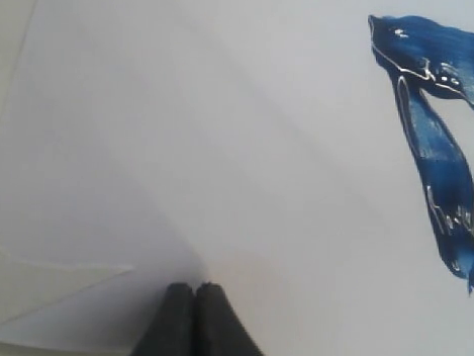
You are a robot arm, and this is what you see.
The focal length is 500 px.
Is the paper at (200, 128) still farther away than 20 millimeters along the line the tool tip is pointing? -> yes
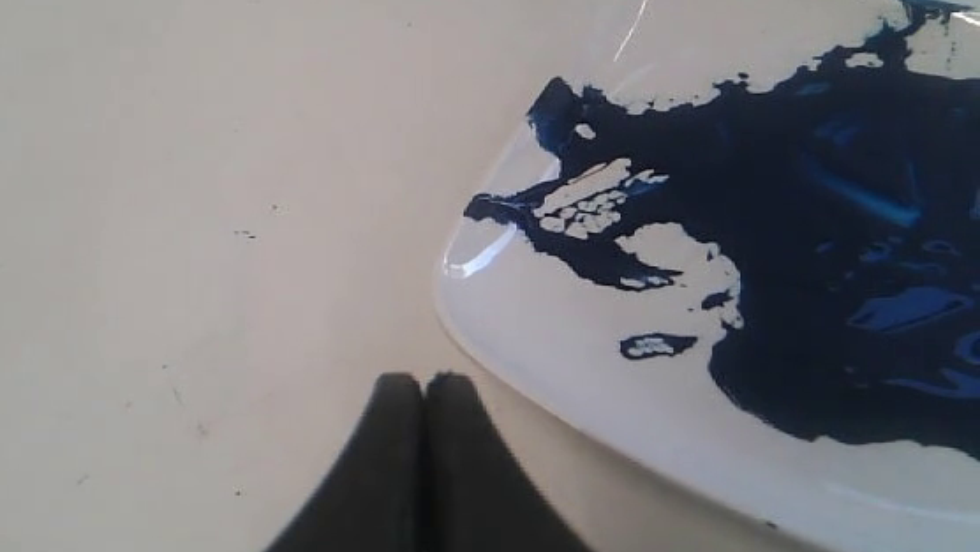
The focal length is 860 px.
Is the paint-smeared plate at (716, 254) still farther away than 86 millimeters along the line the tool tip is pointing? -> yes
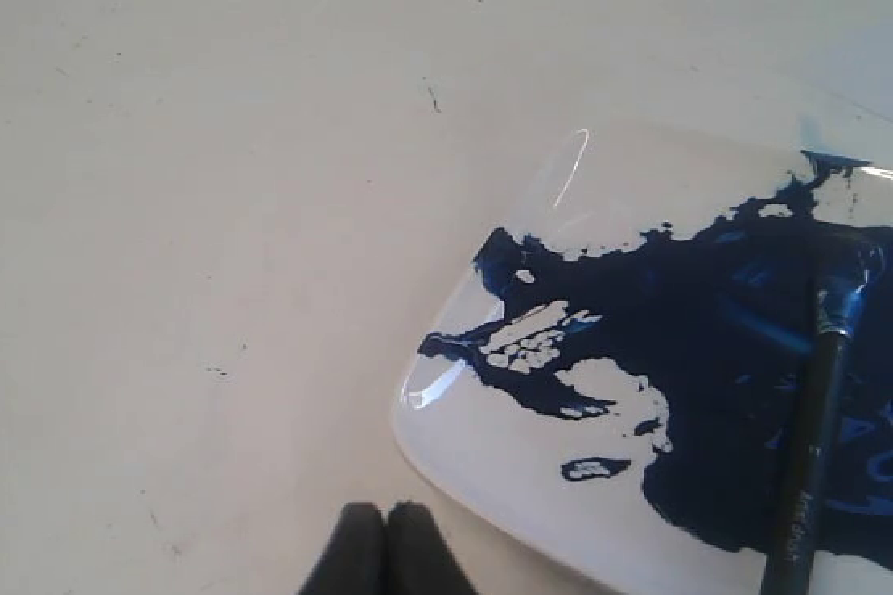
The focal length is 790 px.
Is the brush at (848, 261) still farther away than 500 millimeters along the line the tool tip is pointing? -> no
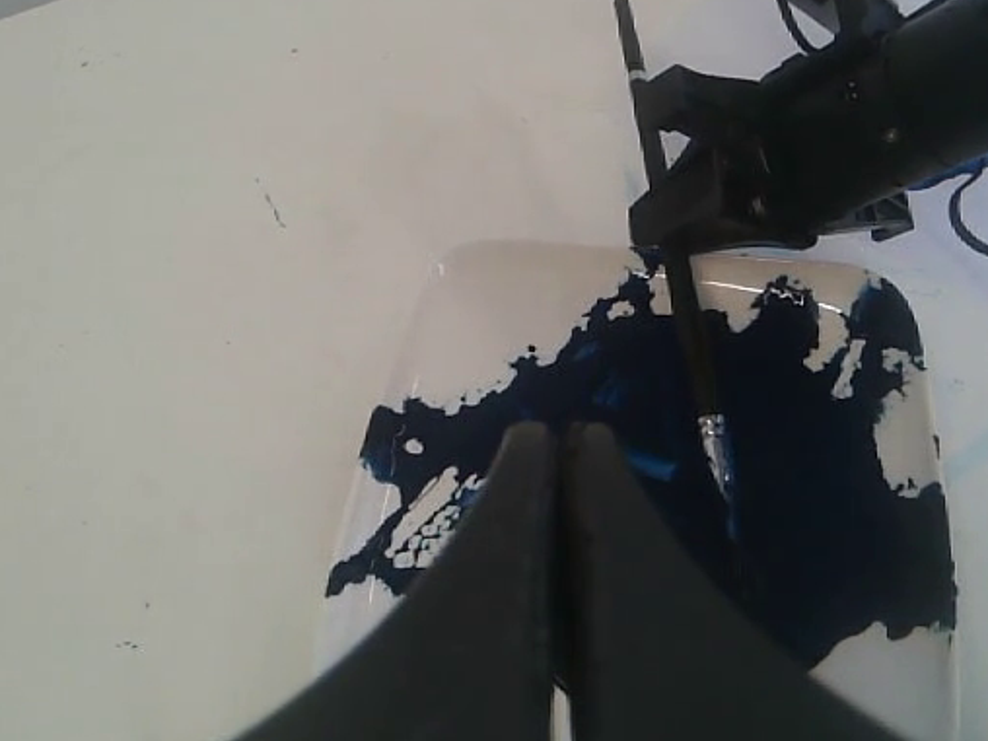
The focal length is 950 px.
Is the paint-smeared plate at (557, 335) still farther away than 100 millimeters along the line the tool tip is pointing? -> yes
